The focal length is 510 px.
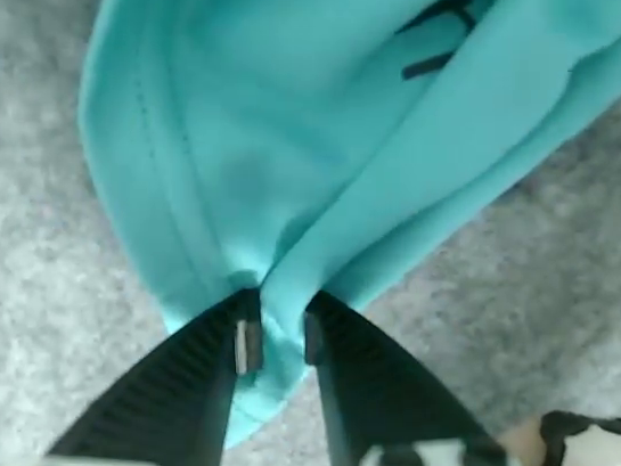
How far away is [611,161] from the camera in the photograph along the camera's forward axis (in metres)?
0.116

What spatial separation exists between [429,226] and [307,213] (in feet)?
0.086

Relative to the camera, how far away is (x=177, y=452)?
0.268 feet

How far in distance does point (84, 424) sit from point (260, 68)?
6.8 cm

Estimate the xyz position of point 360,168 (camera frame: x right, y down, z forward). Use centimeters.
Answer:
(1.0, -1.3, 10.5)

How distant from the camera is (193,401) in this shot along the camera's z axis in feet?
0.301

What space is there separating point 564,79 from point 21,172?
0.347 ft

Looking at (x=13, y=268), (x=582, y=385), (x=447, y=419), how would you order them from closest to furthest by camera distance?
(x=447, y=419)
(x=13, y=268)
(x=582, y=385)

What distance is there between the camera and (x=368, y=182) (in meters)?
0.103

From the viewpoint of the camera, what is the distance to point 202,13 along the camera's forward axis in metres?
0.087

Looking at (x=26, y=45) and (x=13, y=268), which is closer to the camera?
(x=26, y=45)

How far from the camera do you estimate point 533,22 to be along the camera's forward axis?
8.9cm

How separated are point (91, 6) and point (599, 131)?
4.13 inches

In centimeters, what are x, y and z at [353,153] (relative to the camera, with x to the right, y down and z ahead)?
(0.9, -1.6, 10.3)

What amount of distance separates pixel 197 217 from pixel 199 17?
0.128 ft

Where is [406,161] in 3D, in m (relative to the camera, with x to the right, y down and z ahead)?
(0.019, -0.014, 0.101)

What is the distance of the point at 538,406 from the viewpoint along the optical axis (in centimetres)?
15.4

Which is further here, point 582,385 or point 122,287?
point 582,385

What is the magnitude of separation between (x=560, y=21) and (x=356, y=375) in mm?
72

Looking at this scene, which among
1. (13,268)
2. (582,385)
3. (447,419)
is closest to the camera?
(447,419)

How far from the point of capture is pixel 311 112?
98 mm

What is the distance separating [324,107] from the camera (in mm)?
98

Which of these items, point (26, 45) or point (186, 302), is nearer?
point (26, 45)
